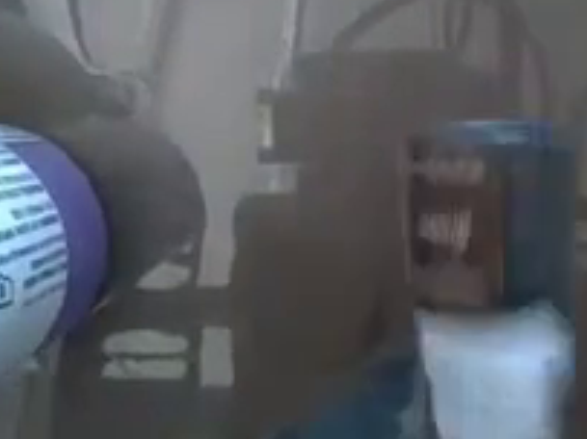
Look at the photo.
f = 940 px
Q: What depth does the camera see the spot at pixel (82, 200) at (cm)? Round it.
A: 14 centimetres
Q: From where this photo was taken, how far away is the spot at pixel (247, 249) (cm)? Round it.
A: 15 centimetres
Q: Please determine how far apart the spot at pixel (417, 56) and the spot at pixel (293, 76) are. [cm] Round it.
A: 2 centimetres
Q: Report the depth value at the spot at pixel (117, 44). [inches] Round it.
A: 6 inches
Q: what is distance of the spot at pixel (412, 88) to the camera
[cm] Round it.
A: 15 centimetres
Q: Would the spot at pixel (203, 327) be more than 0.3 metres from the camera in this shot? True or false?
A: False
